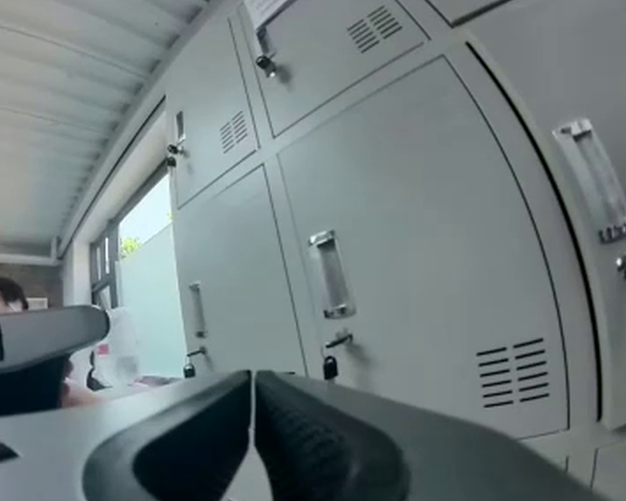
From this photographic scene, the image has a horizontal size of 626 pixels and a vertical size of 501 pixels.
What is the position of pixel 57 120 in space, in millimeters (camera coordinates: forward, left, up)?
(1373, 2006, 1055)

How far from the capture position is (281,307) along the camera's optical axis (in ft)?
1.221

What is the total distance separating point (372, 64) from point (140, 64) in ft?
6.325

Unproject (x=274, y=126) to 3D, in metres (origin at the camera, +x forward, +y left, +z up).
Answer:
(0.397, 0.057, 0.200)

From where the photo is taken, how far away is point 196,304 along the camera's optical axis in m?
0.476

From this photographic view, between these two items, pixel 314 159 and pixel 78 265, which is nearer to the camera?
pixel 314 159

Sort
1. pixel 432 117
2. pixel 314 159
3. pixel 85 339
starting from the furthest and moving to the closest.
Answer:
pixel 314 159, pixel 432 117, pixel 85 339

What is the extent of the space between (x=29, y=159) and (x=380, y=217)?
9.981ft

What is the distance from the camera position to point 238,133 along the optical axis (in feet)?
1.441

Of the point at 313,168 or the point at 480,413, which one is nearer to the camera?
the point at 480,413

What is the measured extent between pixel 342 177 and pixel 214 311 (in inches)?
12.49

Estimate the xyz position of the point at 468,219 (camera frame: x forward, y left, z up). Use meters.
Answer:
(0.258, -0.157, 0.029)

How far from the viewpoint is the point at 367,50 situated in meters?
0.316

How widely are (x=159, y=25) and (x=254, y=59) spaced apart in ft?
4.958

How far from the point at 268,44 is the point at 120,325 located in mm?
1551

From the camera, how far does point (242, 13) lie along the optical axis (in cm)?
46.4

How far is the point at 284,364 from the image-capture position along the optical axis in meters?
0.364

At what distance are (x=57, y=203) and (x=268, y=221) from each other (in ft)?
11.605

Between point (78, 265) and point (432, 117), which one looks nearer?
point (432, 117)

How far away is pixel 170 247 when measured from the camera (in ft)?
6.460

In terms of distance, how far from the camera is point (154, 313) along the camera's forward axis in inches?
81.24

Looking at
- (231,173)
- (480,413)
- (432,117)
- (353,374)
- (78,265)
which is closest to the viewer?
(480,413)

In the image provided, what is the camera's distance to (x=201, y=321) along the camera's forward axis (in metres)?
0.465
